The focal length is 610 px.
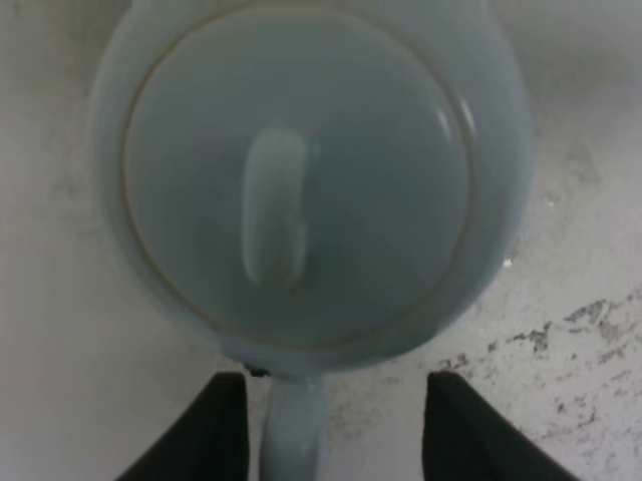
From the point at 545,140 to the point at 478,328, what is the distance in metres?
0.052

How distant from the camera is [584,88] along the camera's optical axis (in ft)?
0.467

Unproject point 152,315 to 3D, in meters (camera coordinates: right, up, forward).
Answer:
(-0.050, -0.020, 0.175)

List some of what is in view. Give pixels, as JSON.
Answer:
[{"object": "blue porcelain teapot", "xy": [302, 180]}]

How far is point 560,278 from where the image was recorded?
0.158 metres

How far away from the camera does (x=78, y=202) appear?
0.166 meters

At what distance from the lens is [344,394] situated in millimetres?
176

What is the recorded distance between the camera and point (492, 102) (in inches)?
5.62

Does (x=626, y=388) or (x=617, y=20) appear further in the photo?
(x=626, y=388)

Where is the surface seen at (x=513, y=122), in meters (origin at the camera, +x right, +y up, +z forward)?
(0.044, 0.029, 0.145)

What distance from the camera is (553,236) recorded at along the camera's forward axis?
0.154 metres

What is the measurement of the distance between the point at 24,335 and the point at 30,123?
0.208 ft

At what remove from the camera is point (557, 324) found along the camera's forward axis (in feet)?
0.531

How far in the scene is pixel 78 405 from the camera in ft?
0.615

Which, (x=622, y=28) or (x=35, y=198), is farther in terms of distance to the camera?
(x=35, y=198)

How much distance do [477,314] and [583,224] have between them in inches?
1.37

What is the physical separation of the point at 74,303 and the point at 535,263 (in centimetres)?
12.8
